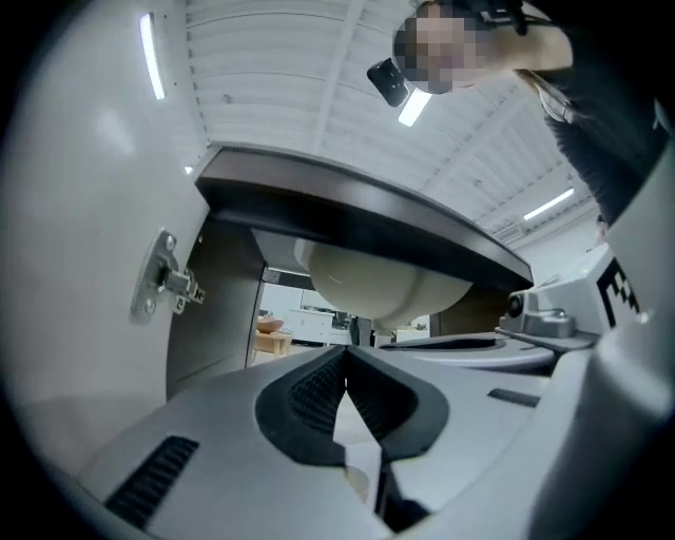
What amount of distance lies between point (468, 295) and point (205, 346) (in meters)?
0.77

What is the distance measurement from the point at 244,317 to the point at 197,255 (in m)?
0.27

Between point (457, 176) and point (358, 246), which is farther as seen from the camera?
point (457, 176)

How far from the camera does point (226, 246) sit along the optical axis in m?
0.23

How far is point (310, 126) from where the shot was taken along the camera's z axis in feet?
5.61

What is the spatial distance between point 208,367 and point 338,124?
256.4 cm

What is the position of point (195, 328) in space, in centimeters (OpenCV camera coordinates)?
(-19.3, 8.0, 16.3)

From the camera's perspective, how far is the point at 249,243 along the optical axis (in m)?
0.33

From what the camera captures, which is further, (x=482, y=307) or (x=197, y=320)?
(x=482, y=307)

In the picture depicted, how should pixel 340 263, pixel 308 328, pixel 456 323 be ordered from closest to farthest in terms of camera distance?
pixel 340 263, pixel 456 323, pixel 308 328

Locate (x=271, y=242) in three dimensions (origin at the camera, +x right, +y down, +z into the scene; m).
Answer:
(-0.172, -0.068, 0.381)

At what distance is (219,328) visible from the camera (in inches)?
9.34

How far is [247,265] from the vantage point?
1.137 ft

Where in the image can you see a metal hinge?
(167,280)

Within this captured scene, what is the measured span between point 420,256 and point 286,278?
1.552ft

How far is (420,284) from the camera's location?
279 mm

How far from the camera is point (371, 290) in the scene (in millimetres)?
303

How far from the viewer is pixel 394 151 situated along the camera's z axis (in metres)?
1.95
